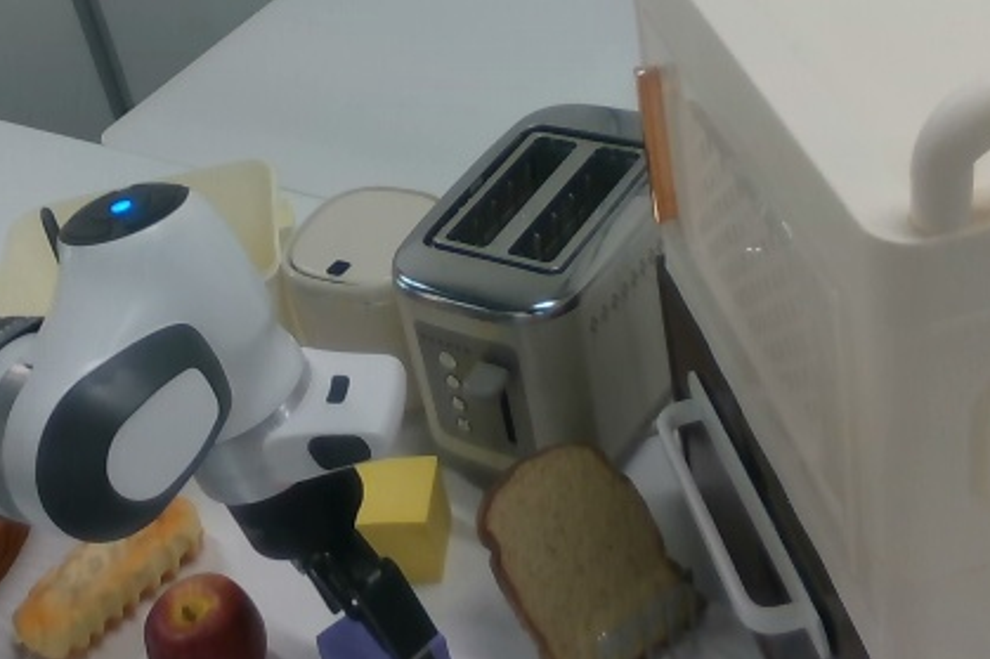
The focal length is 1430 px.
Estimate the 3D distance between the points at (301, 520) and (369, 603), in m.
0.059
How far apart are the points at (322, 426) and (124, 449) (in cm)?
12.5
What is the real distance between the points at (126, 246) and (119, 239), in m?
0.005
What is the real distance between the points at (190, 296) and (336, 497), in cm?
16.6
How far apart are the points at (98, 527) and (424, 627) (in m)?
0.225
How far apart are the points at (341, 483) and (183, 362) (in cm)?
15.8
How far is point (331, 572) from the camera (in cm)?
82.4
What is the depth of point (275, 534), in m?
0.797
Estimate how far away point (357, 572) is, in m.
0.803
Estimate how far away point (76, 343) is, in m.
0.682
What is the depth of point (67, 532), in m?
0.675
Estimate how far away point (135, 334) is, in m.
0.692
